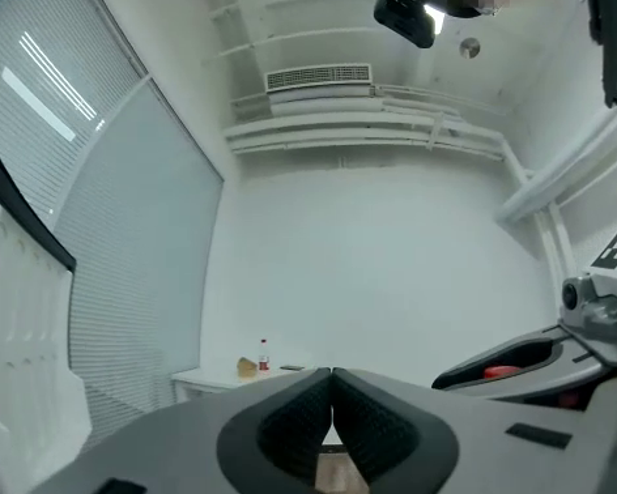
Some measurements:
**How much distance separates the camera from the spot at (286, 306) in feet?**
5.1 feet

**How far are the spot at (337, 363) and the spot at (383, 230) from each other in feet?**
3.9 feet

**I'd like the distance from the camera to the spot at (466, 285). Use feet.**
4.5 feet

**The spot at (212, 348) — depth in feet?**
4.4 feet

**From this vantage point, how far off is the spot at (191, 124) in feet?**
4.2 feet

